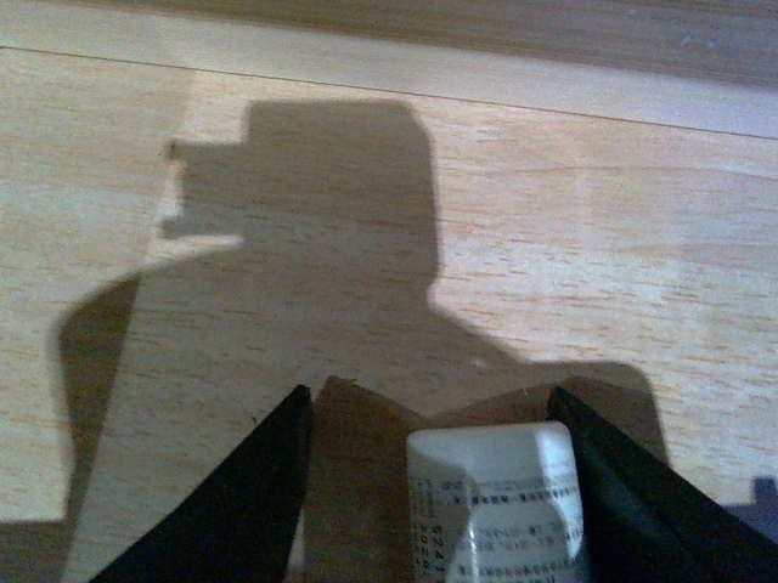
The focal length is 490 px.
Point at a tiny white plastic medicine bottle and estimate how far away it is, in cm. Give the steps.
Position in the image: (496, 492)
Endpoints: (410, 510), (581, 501)
Size in pixels = sqrt((581 - 410)**2 + (510 - 501)**2) = 171 px
True size ~ 2.9 cm
Depth = focal length * true size / size in pixels = 490 * 2.9 / 171 = 8.3 cm
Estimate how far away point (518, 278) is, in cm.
11.3
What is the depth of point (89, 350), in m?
0.106
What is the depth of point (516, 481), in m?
0.078
